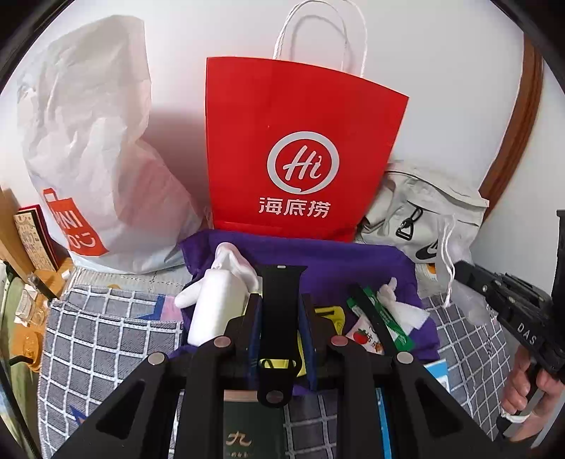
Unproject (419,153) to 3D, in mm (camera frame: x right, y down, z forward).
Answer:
(299, -196, 359)

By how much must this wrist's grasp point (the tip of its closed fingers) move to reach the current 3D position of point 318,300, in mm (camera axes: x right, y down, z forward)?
(57, 43, 169)

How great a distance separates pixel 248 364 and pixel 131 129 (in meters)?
0.204

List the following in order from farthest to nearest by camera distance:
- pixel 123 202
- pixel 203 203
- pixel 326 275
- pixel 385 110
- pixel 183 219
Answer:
pixel 203 203
pixel 326 275
pixel 183 219
pixel 385 110
pixel 123 202

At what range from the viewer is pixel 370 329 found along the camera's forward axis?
0.267 metres

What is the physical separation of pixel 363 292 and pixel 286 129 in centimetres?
25.4

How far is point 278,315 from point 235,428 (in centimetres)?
12.3

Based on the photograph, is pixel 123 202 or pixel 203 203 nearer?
pixel 123 202

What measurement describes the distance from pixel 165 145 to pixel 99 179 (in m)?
0.198

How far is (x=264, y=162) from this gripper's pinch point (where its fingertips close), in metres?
0.170

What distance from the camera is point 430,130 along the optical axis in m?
0.318

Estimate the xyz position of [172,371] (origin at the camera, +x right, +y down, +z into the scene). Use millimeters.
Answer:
(-40, 48, 65)

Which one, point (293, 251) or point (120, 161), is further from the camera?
point (293, 251)

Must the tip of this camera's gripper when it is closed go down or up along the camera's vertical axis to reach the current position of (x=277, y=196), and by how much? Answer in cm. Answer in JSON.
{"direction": "up", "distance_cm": 9.8}

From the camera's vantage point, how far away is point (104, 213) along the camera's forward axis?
158 millimetres

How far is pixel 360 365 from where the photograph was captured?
6.5cm

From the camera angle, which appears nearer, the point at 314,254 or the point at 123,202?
the point at 123,202

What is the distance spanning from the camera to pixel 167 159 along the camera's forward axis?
0.316 meters

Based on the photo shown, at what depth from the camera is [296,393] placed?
0.187 m

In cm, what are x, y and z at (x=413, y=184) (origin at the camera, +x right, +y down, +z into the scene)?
(21.6, -9.8, 29.1)

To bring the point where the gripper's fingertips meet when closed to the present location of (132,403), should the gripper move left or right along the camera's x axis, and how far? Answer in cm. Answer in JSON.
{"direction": "left", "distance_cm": 4.8}

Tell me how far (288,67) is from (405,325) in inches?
14.16

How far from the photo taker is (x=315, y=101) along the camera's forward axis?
0.185 m

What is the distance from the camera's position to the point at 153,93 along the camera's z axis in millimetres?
231

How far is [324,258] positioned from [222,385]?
29.2 cm

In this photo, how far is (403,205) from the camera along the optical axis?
0.319 m

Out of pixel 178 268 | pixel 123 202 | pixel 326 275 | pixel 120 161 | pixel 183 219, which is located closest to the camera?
pixel 120 161
